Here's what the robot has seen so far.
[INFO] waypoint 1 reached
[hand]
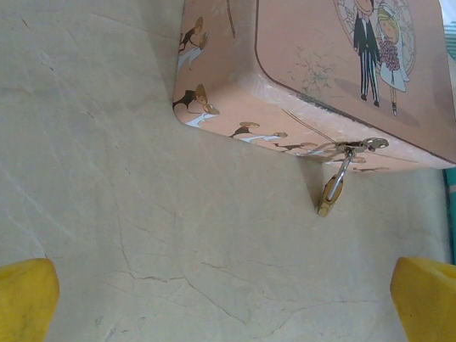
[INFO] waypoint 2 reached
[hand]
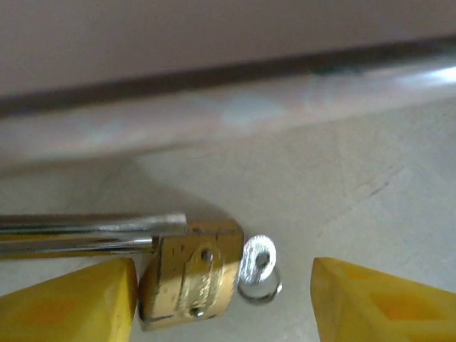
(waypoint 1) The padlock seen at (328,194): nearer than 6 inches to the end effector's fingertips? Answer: no
